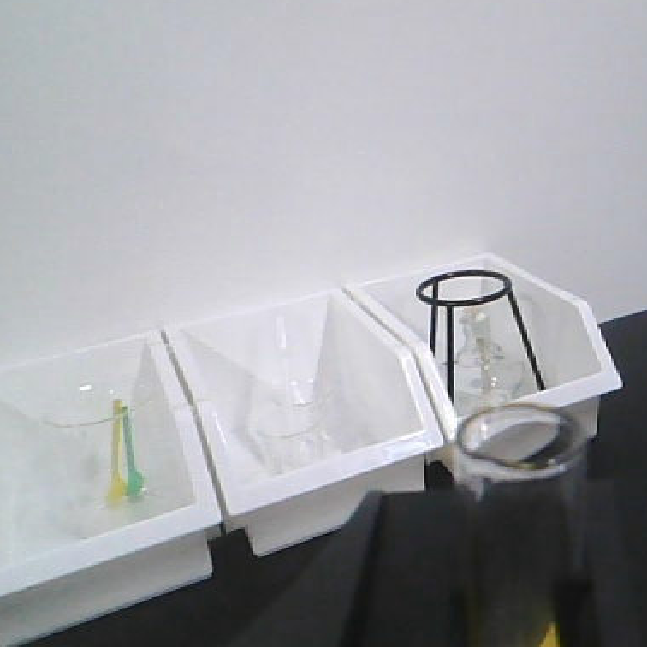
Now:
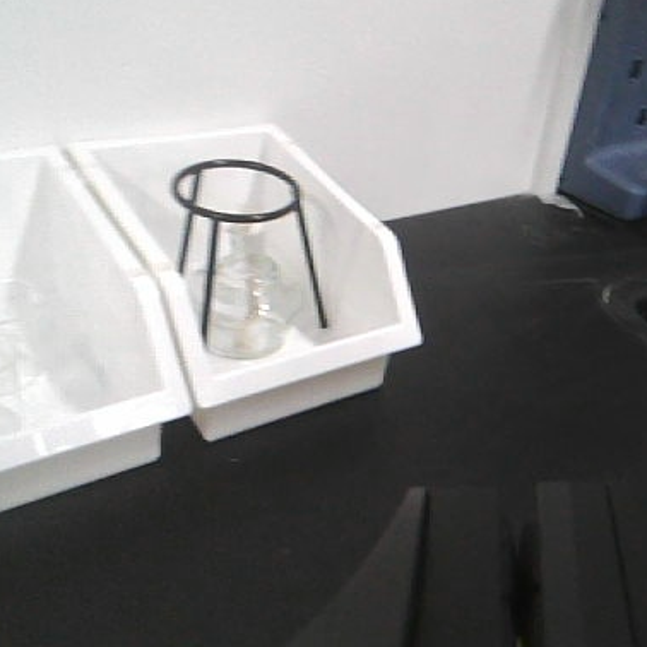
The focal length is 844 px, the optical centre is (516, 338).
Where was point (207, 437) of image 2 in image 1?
[458, 477]
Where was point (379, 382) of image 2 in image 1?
[594, 431]
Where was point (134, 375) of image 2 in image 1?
[401, 423]
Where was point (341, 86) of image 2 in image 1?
[539, 215]
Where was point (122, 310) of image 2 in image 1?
[389, 380]
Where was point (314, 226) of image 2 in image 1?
[528, 316]
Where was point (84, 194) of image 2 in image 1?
[359, 310]
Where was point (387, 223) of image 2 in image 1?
[595, 327]
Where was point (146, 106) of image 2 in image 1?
[397, 250]
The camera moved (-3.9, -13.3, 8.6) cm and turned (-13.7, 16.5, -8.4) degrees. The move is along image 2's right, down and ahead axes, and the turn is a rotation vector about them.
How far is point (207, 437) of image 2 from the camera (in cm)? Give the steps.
Match in image 1: (458, 477)
Lens distortion: small
Corrected for the turn = (458, 477) rotated by (13.7, -16.5, 8.4) degrees = (197, 246)
Parallax in y = 246 − 437 = -191 px
Pixels from centre = 246 − 338 = -92 px
Depth = (focal length × move down − pixels from centre × move ahead) ÷ parallax = (844 × (-13.3) − (-92) × 8.6) ÷ (-191) = (-11225.2 − (-791.2)) ÷ (-191) = -10434 ÷ (-191) = 54.6 cm
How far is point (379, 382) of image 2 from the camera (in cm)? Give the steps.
Match in image 1: (594, 431)
Lens distortion: small
Corrected for the turn = (594, 431) rotated by (13.7, -16.5, 8.4) degrees = (349, 220)
Parallax in y = 220 − 382 = -162 px
Pixels from centre = 220 − 338 = -118 px
Depth = (focal length × move down − pixels from centre × move ahead) ÷ parallax = (844 × (-13.3) − (-118) × 8.6) ÷ (-162) = (-11225.2 − (-1014.8)) ÷ (-162) = -10210.4 ÷ (-162) = 63.0 cm
